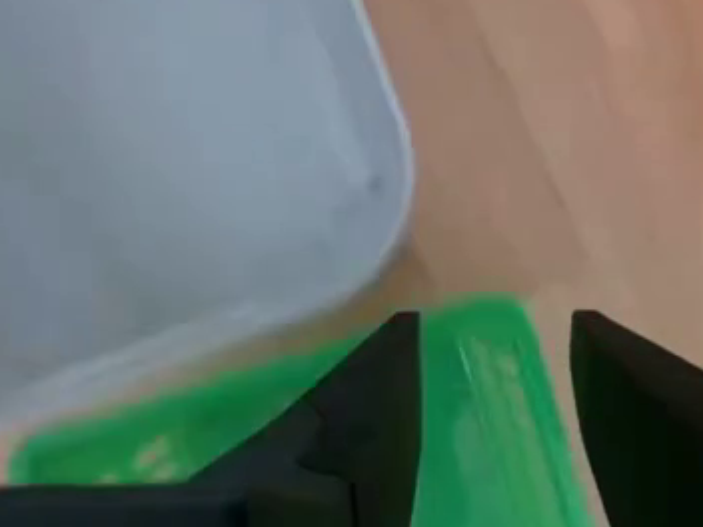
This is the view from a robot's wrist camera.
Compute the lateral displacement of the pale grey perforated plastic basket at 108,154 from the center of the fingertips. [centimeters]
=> Left by 10.7 centimetres
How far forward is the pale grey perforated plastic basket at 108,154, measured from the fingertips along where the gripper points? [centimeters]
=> 8.6 centimetres
